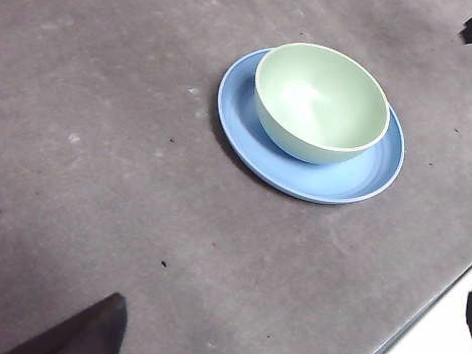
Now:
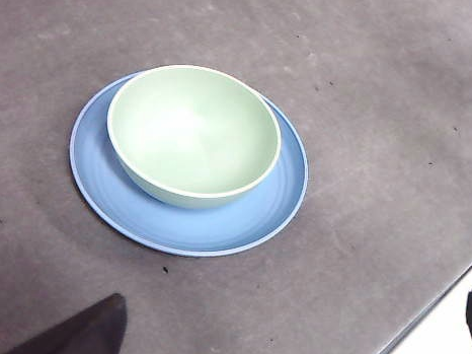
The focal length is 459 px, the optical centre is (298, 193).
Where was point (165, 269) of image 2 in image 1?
[164, 263]
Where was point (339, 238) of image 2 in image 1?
[338, 237]
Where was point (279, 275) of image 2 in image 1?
[277, 272]
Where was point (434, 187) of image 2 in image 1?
[433, 188]
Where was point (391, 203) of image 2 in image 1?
[391, 203]
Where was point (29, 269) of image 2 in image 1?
[27, 260]
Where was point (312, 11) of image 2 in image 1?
[316, 9]
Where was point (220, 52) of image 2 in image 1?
[223, 47]
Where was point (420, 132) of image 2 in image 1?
[421, 133]
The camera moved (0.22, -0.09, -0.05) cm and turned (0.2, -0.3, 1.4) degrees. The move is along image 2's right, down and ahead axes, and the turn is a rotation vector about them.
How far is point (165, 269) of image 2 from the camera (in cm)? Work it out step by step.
In image 1: (164, 263)
Lens distortion: small
Without the rotation = (164, 263) rotated by (-0.2, 0.3, -1.4) degrees = (168, 268)
Shift in x = 168 - 165 = 3 px, too small to triangulate
Depth: about 36.1 cm
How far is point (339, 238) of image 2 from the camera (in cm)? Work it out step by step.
In image 1: (338, 237)
Lens distortion: small
Without the rotation = (338, 237) rotated by (-0.2, 0.3, -1.4) degrees = (342, 238)
Shift in x = 342 - 339 = 3 px, too small to triangulate
Depth: about 42.9 cm
